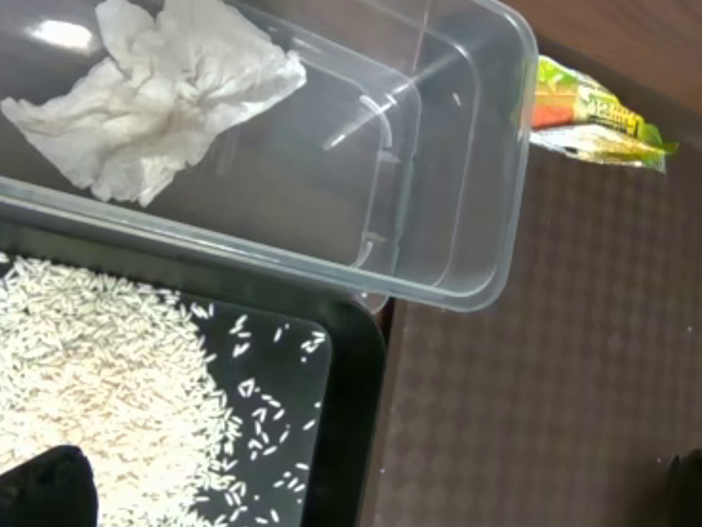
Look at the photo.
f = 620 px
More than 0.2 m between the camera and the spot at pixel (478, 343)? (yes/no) Yes.
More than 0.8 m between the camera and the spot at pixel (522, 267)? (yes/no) No.
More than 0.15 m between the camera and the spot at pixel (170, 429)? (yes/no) Yes.
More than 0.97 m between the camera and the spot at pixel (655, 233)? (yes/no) No.
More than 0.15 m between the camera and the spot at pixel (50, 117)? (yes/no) Yes.
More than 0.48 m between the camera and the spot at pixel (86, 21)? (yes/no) No.
